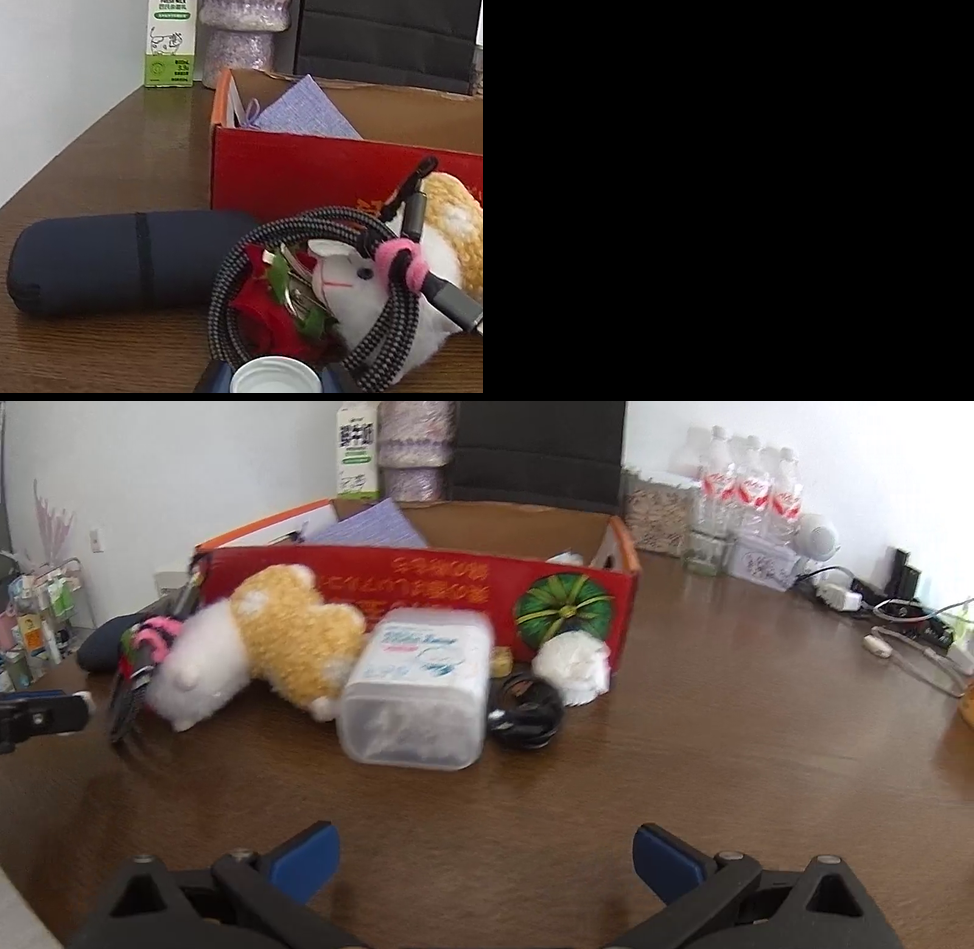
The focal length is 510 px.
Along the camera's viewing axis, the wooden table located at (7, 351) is 21.3 cm out.
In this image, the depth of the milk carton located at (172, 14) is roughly 71.9 cm.
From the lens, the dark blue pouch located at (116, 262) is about 24.0 cm away.
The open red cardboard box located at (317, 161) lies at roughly 29.8 cm from the camera.
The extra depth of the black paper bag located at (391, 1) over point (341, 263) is 46.3 cm.
